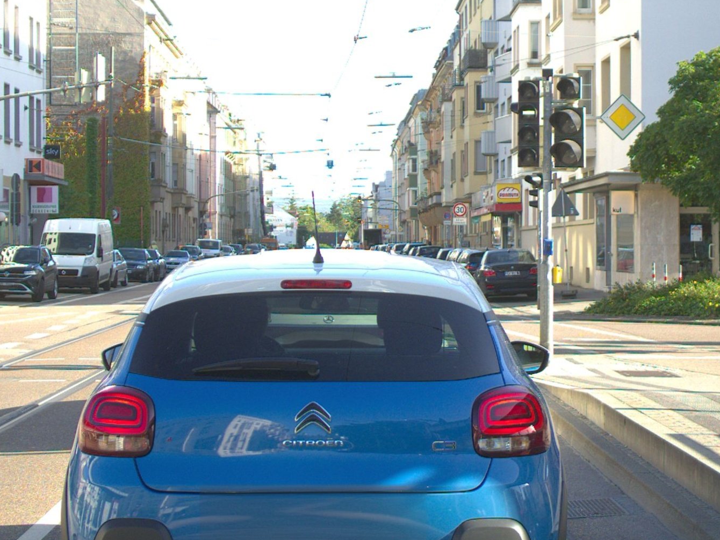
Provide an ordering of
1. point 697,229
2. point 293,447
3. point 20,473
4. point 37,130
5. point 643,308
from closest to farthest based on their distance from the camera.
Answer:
1. point 293,447
2. point 20,473
3. point 643,308
4. point 697,229
5. point 37,130

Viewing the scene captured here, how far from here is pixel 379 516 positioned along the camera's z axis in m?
5.88

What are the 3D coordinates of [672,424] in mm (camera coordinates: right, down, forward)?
(2086, 1022, 12279)

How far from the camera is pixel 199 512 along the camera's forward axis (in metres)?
5.81

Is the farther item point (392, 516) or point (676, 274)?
point (676, 274)

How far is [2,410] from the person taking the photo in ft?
55.3

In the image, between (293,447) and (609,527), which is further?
(609,527)

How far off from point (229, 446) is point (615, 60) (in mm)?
51554

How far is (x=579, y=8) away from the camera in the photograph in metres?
58.2

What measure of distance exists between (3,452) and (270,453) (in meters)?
8.10

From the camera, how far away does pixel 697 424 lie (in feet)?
40.2

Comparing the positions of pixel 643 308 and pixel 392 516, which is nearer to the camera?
pixel 392 516

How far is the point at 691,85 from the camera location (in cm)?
4041

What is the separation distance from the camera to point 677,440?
11.2 metres

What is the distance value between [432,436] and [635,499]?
18.0ft

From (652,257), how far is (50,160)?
2975cm

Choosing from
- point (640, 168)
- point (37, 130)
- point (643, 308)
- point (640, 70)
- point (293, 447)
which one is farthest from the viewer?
point (37, 130)

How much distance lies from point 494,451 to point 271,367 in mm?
760

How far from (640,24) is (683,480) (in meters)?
41.3

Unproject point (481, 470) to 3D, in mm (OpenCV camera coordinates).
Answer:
(385, 634, 5867)

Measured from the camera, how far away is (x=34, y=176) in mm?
59719

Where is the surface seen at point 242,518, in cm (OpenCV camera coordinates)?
(-36, 76, 563)

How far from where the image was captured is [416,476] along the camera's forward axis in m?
5.82
